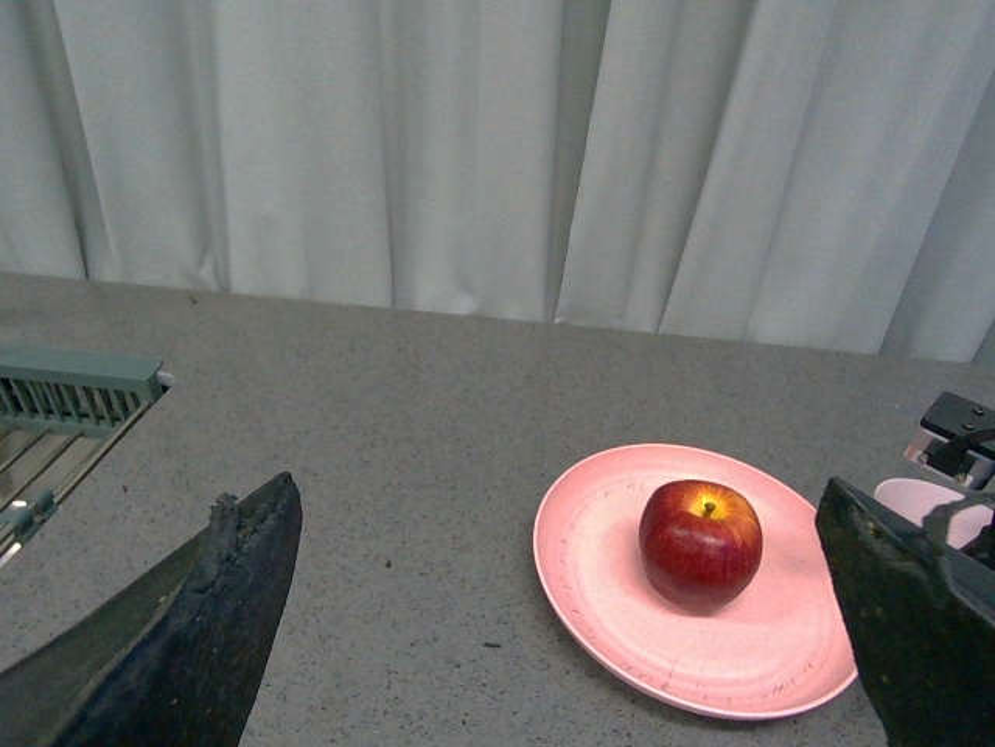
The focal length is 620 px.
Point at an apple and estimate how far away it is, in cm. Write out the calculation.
Location: (700, 528)
Edges: (701, 480), (701, 610)
Size in the image = 610 − 480 = 130 px
True size ≈ 8.4 cm
Distance = focal length × true size ÷ size in the image = 620 × 8.4 ÷ 130 = 40.1 cm
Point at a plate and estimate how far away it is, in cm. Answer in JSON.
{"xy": [768, 657], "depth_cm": 39.3}
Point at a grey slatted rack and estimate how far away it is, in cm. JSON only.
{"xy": [70, 403], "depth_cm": 65.4}
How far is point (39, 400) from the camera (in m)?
0.658
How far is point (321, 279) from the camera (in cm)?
77.4
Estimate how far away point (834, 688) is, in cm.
36.0
